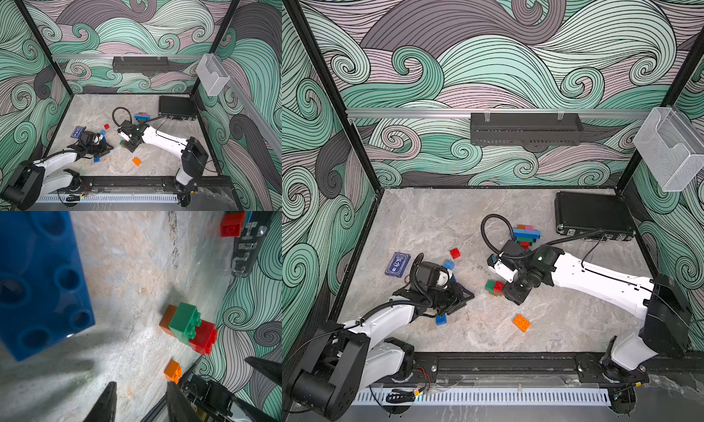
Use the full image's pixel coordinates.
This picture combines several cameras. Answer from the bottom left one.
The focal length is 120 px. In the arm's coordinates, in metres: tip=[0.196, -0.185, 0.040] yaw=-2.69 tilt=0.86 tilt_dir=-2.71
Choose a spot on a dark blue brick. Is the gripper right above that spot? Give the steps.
Dark blue brick: at (29, 284)
Spot straight below the gripper: (115, 363)
Gap right in the picture ≈ -0.039 m
Gap up in the picture ≈ 0.081 m
Picture right, in the arm's axes = (cos(yaw), sin(yaw)) = (cos(-2.69), sin(-2.69)) = (-0.900, -0.436)
Picture up, in the arm's axes = (-sin(yaw), cos(yaw)) = (0.436, -0.900)
Move = gap right × picture right + gap up × picture up = -0.039 × (-0.900, -0.436) + 0.081 × (0.436, -0.900) = (0.070, -0.056) m
New position = tip + move = (0.196, -0.185) + (0.070, -0.056) = (0.266, -0.241) m
Length of the move = √(0.070² + (-0.056)²) = 0.090 m
Lined up (within 0.02 m)? 0.090 ≥ 0.02, so no
